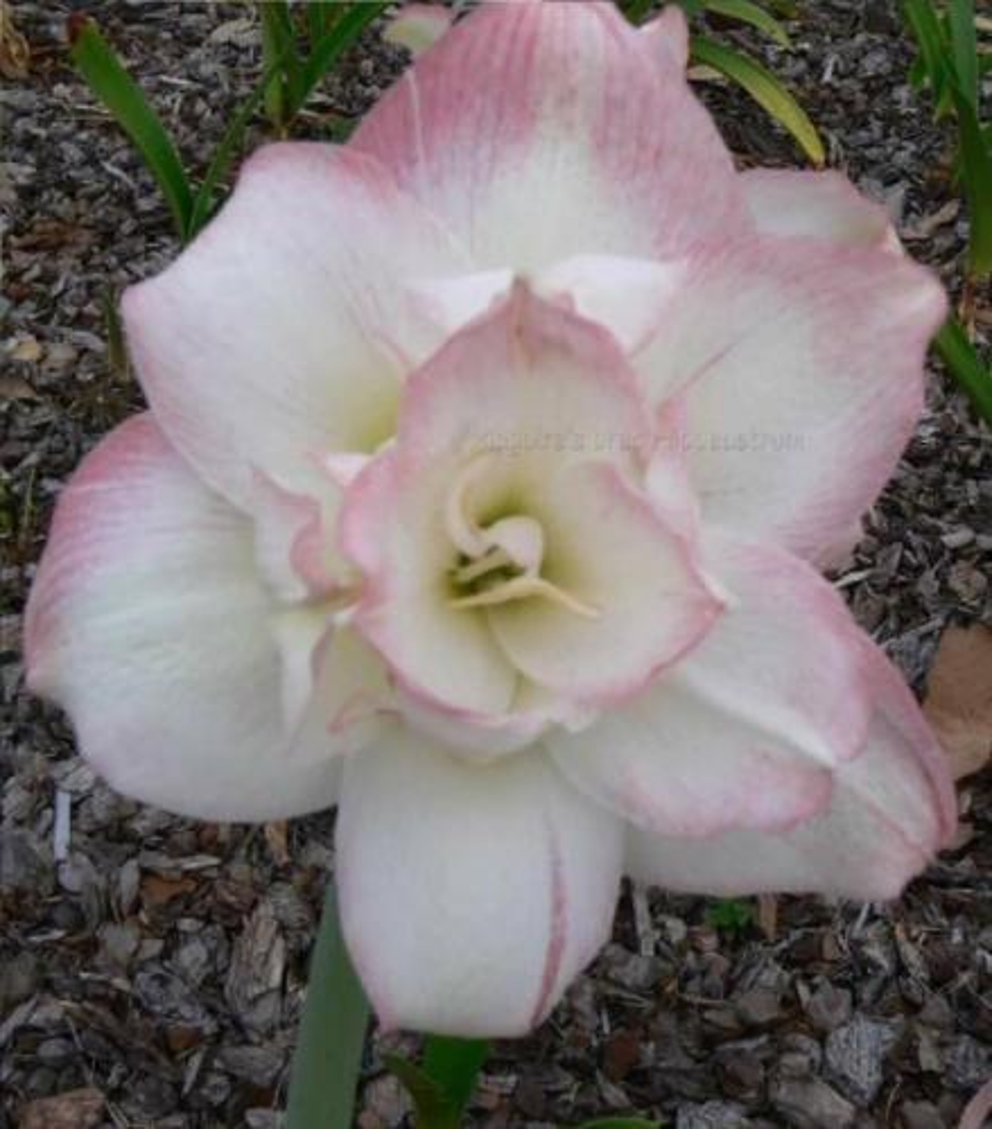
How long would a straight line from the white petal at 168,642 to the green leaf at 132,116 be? 17.5 inches.
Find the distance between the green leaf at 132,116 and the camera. 32.8 inches.
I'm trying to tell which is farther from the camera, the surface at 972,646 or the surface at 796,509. The surface at 972,646.
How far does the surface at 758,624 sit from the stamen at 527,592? 1.5 inches.
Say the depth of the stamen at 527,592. 16.8 inches.
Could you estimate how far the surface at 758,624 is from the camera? 16.7 inches.
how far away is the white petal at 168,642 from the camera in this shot 16.7 inches.
